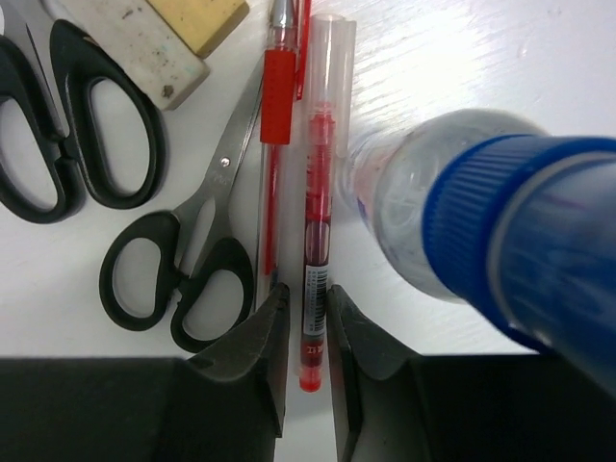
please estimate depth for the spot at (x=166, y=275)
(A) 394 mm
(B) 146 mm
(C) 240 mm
B

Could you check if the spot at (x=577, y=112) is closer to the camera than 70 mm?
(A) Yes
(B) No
B

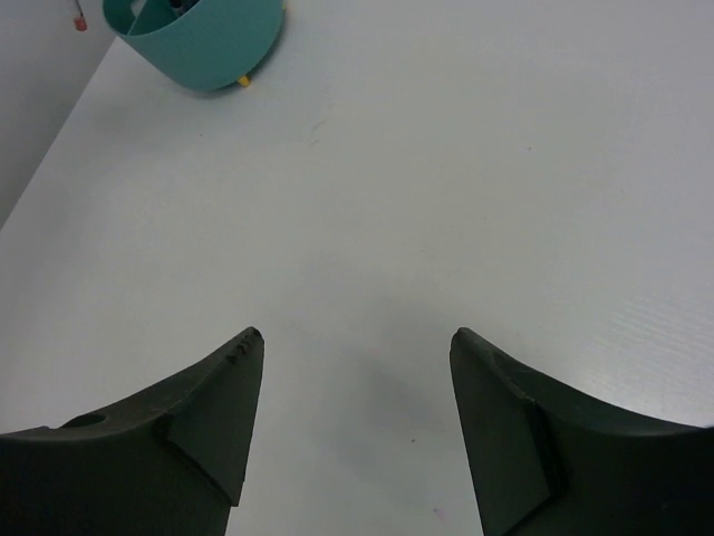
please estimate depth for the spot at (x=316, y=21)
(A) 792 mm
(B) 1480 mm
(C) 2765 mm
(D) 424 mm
D

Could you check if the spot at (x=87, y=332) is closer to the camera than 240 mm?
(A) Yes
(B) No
B

